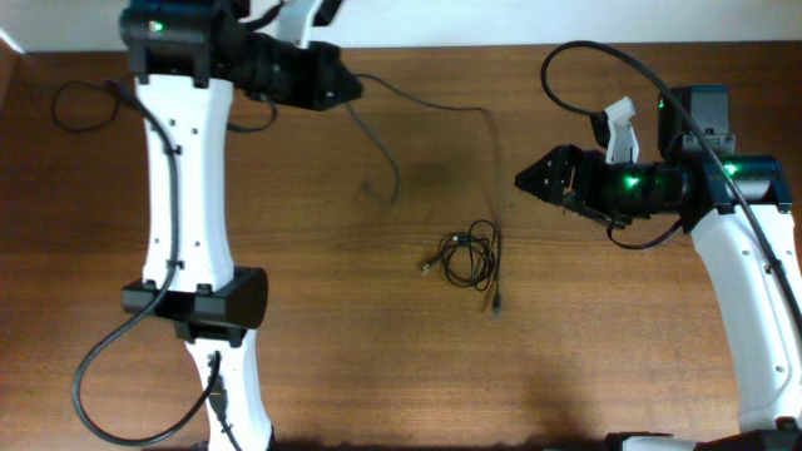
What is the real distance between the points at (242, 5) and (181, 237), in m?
0.22
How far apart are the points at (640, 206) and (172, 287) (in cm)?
46.9
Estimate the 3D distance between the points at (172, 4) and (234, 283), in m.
0.24
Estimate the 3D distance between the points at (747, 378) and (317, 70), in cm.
46.0
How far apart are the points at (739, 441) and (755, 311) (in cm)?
9.7
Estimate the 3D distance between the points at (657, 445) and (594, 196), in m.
0.27
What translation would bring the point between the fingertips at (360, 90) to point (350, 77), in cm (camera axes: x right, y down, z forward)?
-1.0, -1.0, -2.4
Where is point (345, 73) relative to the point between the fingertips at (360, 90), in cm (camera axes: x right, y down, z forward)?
-1.4, -1.2, -3.3
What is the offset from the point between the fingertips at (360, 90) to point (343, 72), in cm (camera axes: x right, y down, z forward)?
-1.6, -1.2, -3.6
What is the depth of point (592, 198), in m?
0.62
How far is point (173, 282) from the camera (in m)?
0.48
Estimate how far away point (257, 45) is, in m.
0.54
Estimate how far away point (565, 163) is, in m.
0.62
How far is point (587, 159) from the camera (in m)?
0.63
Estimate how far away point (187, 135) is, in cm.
45.8
